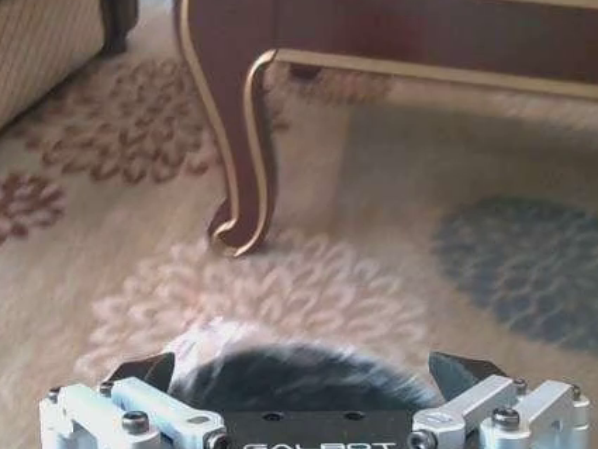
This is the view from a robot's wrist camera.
Between the curved table leg at (244, 131) and point (545, 294), which is nearer the lens?
A. point (545, 294) B. the curved table leg at (244, 131)
B
Which is closer to the camera if you compare point (89, 296) and point (391, 40)?
A. point (391, 40) B. point (89, 296)
A
Please verify whether the lens is less than 100 centimetres from point (123, 273).
A. Yes B. No
A
How much distance separates the camera from point (560, 104)?
A. 87.0 centimetres B. 55.0 centimetres C. 137.6 centimetres D. 34.8 centimetres
C
